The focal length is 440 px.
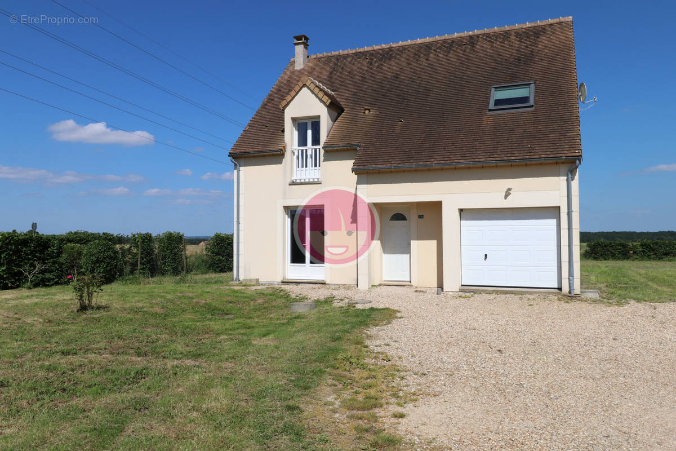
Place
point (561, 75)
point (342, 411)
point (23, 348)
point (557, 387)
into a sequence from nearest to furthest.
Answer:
point (342, 411) < point (557, 387) < point (23, 348) < point (561, 75)

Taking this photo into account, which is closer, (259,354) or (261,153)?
(259,354)

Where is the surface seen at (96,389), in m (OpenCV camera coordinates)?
(-2.77, 1.88, 5.02)

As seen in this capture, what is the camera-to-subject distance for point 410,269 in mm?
14039

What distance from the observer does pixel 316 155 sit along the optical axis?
15.0 metres

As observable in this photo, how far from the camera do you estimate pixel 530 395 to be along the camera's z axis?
516 centimetres

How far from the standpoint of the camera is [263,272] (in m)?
15.5

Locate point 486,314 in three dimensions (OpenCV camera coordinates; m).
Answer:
(3.26, 1.96, 9.64)

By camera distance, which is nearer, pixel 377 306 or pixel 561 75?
pixel 377 306

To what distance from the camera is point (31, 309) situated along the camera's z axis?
31.0ft

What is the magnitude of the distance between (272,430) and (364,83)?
1468 centimetres

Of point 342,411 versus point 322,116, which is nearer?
point 342,411

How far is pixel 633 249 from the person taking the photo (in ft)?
102

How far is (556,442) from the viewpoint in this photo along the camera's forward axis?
3953mm

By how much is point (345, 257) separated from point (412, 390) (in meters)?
9.23

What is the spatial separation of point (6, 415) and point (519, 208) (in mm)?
11851

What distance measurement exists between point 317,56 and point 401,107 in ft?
19.6

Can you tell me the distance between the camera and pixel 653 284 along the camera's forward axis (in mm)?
14672

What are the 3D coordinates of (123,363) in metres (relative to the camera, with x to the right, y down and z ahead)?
(-2.96, 1.90, 6.05)

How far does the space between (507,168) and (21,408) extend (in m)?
11.5

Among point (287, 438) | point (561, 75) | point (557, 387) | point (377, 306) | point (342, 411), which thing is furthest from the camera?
point (561, 75)

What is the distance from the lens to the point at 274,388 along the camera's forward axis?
5.07 m

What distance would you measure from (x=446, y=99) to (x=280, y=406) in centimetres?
1241
